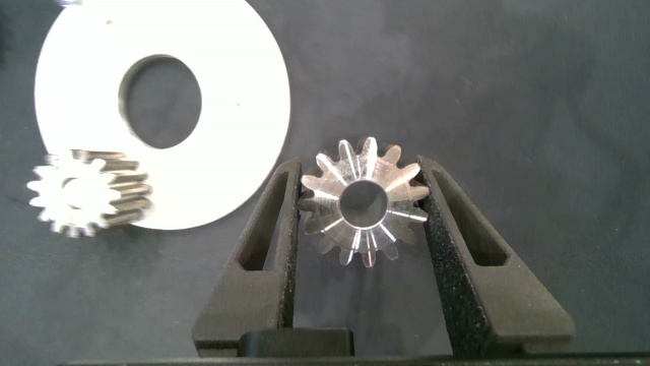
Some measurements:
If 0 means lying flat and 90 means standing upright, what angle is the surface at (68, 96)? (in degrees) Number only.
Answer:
2
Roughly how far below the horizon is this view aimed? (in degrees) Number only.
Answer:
83
